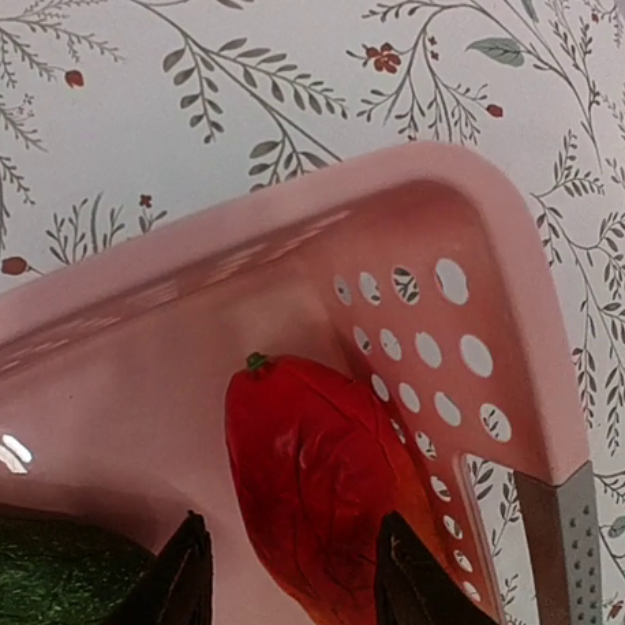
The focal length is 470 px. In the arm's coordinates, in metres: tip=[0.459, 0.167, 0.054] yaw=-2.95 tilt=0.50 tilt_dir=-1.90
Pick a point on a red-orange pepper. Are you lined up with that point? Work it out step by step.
Red-orange pepper: at (324, 489)
Spot straight below the gripper: (283, 516)
Gap right in the picture ~ 0.009 m
Gap up in the picture ~ 0.008 m
Picture right, in the arm's axes = (cos(yaw), sin(yaw)) = (cos(-2.95), sin(-2.95)) = (-0.982, -0.190)
Picture up, in the arm's axes = (-sin(yaw), cos(yaw)) = (0.190, -0.982)
Move = gap right * picture right + gap up * picture up = 0.009 * (-0.982, -0.190) + 0.008 * (0.190, -0.982) = (-0.007, -0.010) m
Target = tip + move = (0.459, 0.167) + (-0.007, -0.010) = (0.452, 0.157) m
Distance to move = sqrt((-0.007)**2 + (-0.010)**2) = 0.012 m
Lined up (within 0.02 m)? 0.012 < 0.02, so yes
